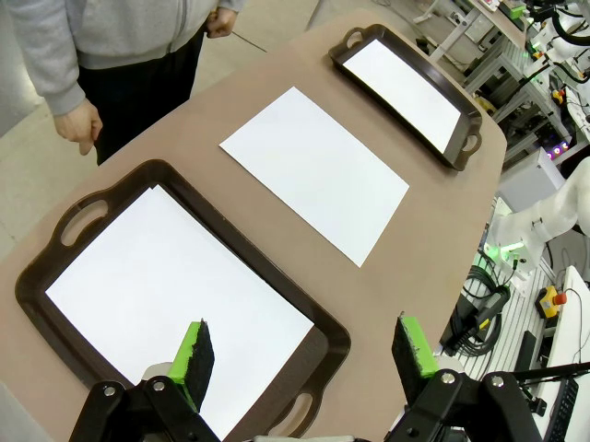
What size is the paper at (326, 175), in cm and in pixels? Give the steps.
Physical span ≈ 29.3 cm
Edge pixels: (256, 115), (384, 226)
Span in the image = sqrt((384 - 256)^2 + (226 - 115)^2) = 169 px
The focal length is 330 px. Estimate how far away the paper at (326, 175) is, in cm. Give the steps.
Depth = focal length * physical span / span in the image = 330 * 29.3 / 169 = 57.2 cm
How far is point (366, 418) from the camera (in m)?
0.43
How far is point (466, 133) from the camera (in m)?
0.75
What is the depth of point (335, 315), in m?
0.47
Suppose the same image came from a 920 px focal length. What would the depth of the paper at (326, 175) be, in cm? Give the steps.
Depth = focal length * physical span / span in the image = 920 * 29.3 / 169 = 159.5 cm
